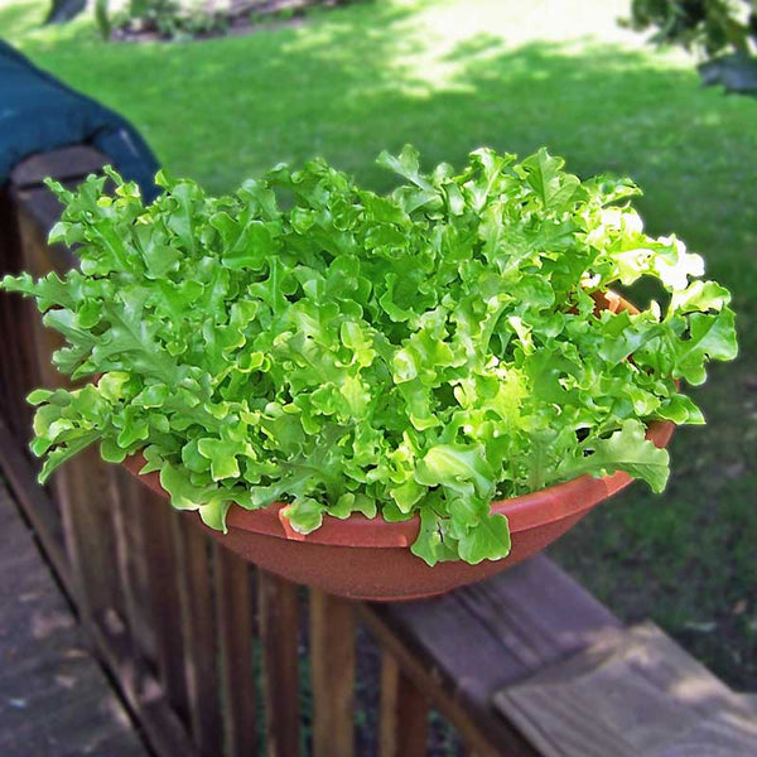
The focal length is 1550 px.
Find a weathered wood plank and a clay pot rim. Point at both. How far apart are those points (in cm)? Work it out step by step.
Weathered wood plank: at (491, 635), depth ≈ 120.9 cm
Clay pot rim: at (408, 530), depth ≈ 92.5 cm
Gap across the image ≈ 13.0 cm
Depth gap = 120.9 - 92.5 = 28.4 cm
Straight-line distance = sqrt(gap across the image^2 + depth gap^2) = sqrt(13.0^2 + 28.4^2) = 31.2 cm
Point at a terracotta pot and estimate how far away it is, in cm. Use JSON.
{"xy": [389, 544], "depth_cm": 93.0}
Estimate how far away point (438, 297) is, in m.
0.996
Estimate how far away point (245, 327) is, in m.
0.968
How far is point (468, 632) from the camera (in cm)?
121.4
